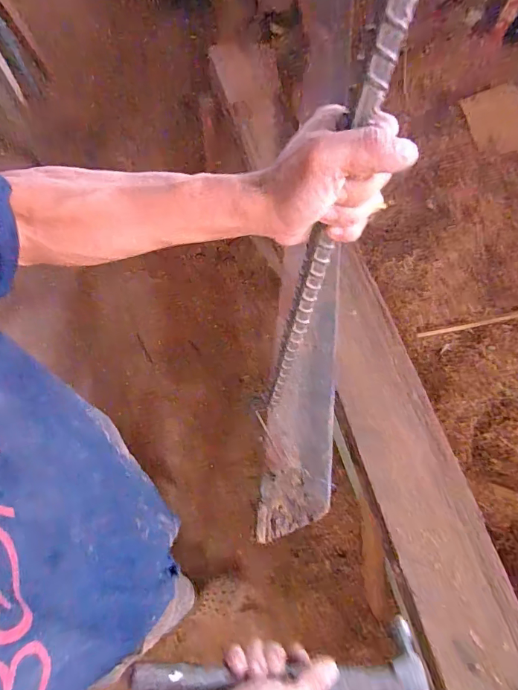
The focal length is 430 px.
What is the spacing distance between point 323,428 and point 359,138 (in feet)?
1.375

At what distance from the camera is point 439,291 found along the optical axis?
1.054m

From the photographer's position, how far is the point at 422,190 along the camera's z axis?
1145mm

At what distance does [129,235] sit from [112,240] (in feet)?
0.051

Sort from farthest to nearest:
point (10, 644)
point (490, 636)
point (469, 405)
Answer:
point (469, 405)
point (490, 636)
point (10, 644)

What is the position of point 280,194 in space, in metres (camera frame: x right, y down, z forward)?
(0.014, -0.104, 0.297)

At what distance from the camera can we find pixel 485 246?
3.538 ft

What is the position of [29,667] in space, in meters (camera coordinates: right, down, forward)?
(-0.137, 0.191, 0.241)

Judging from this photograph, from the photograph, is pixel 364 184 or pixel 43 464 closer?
pixel 364 184

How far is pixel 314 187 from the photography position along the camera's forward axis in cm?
28.6

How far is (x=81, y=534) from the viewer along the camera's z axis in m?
0.352

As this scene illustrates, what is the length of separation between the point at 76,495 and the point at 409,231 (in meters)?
1.030

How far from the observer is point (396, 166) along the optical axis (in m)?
0.280

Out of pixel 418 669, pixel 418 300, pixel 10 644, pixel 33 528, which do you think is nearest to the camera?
pixel 10 644

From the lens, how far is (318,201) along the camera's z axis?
292 mm

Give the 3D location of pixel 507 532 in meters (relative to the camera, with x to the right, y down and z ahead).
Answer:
(0.495, 0.378, 0.891)

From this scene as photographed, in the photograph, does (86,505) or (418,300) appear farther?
(418,300)

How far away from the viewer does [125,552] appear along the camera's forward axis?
1.352ft

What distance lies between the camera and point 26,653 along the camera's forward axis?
241 millimetres

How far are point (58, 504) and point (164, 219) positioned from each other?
24.1 cm

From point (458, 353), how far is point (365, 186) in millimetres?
793

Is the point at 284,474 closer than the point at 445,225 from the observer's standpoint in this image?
Yes

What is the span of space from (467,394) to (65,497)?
0.870 meters
